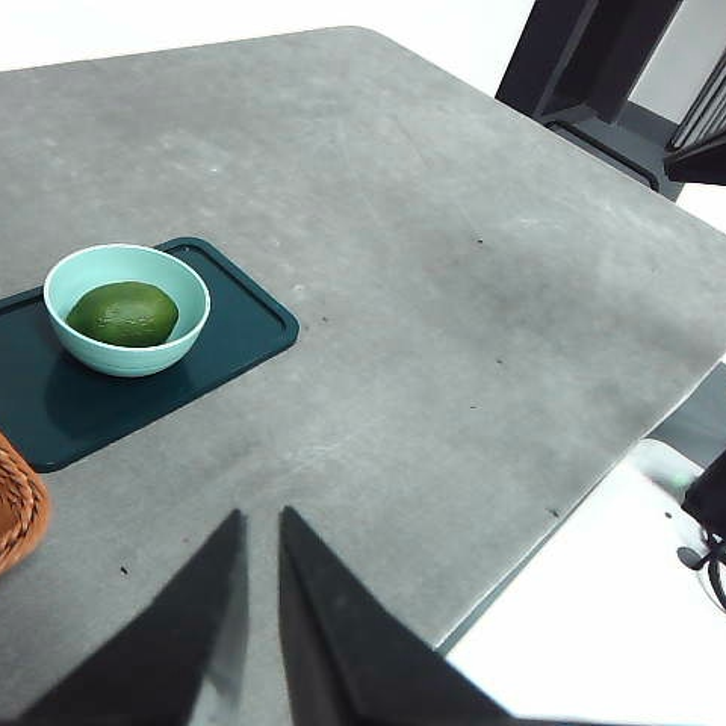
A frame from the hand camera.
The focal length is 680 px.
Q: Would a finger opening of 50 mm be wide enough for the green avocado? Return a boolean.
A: False
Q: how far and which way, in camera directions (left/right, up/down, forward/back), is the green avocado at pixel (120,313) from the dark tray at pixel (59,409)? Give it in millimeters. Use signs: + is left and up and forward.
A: -40, +70, +17
